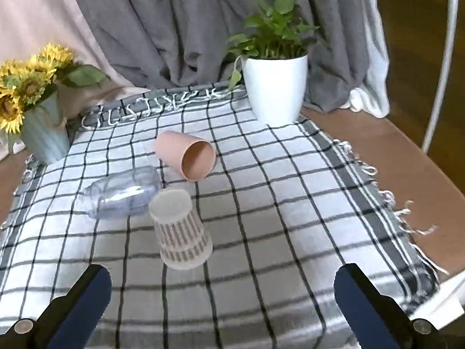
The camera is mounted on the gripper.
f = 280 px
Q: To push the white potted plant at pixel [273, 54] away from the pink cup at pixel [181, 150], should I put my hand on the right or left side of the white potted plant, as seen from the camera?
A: Left.
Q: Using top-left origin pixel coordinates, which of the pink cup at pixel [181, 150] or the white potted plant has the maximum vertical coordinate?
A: The pink cup.
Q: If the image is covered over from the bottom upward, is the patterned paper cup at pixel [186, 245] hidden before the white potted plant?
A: Yes.
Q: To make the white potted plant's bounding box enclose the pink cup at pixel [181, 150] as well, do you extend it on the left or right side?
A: Left.
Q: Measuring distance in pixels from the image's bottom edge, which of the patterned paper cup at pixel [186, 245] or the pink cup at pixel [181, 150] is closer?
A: The patterned paper cup.
